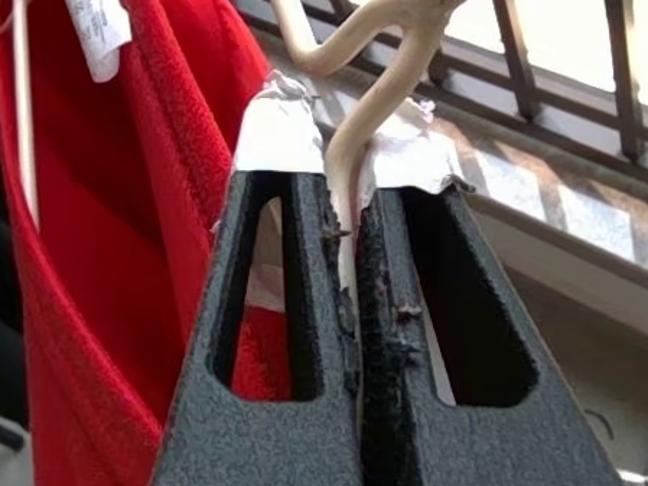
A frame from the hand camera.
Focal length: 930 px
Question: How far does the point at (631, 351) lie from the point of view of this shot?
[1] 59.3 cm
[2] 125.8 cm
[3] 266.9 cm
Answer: [2]

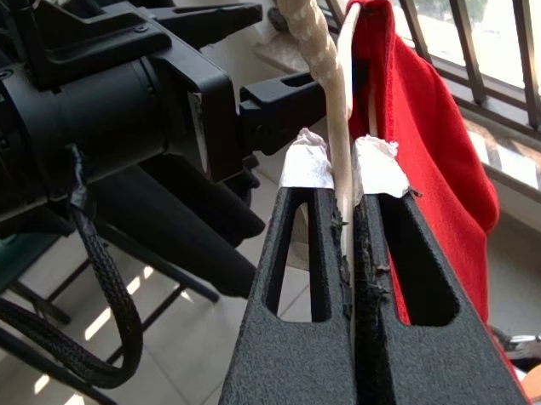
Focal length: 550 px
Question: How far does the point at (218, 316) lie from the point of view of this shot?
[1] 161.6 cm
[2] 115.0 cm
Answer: [1]

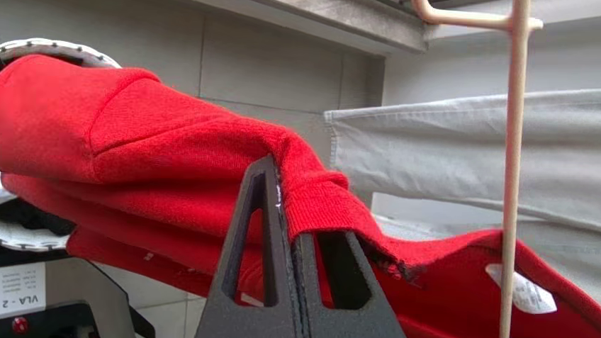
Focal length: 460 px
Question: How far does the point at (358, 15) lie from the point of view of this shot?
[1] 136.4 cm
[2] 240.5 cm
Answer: [1]

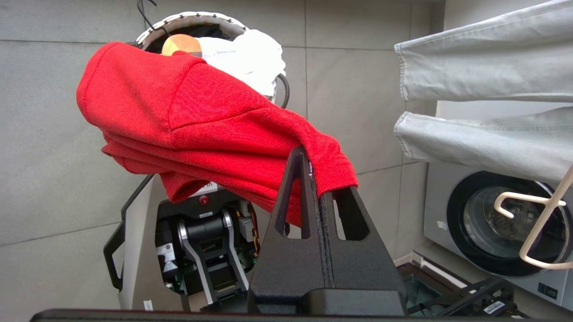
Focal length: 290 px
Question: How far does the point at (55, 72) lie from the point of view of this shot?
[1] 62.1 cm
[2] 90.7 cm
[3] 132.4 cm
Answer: [2]

